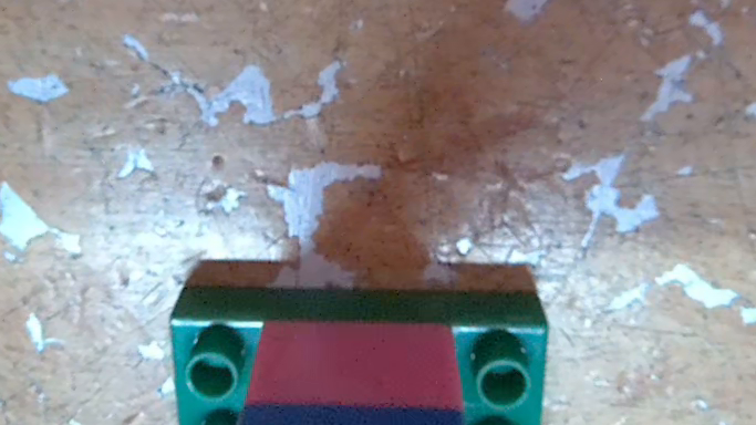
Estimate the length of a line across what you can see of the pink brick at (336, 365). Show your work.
Actual span ~ 3.0 cm
Edge pixels: (254, 363), (458, 368)
Apparent span = sqrt((458 - 254)**2 + (368 - 363)**2) = 204 px
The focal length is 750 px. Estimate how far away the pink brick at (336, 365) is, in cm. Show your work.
Distance from the camera = focal length * actual span / apparent span = 750 * 3.0 / 204 = 11.0 cm
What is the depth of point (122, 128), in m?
0.123
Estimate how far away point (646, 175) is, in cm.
12.1
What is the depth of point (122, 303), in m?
0.133
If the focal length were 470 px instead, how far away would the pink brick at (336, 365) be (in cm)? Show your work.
Distance from the camera = focal length * actual span / apparent span = 470 * 3.0 / 204 = 6.9 cm
